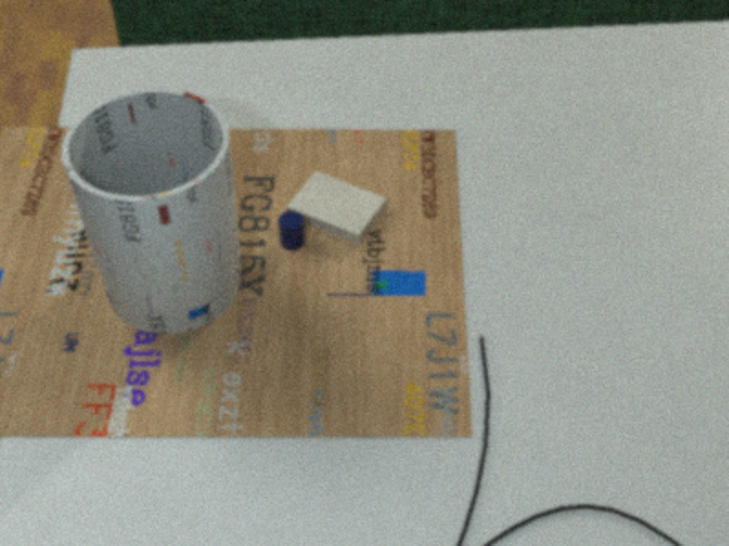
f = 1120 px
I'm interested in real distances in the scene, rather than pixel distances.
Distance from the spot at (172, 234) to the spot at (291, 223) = 0.15 m
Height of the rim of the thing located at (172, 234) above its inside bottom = 0.15 m
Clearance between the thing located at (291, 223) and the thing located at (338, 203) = 0.01 m
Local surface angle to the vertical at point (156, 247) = 2°
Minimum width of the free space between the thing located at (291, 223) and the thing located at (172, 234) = 0.04 m
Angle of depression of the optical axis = 50°
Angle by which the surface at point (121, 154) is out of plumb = 2°
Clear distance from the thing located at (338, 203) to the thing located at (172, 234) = 0.06 m
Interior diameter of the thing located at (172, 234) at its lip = 0.11 m
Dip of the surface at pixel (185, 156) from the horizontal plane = 88°
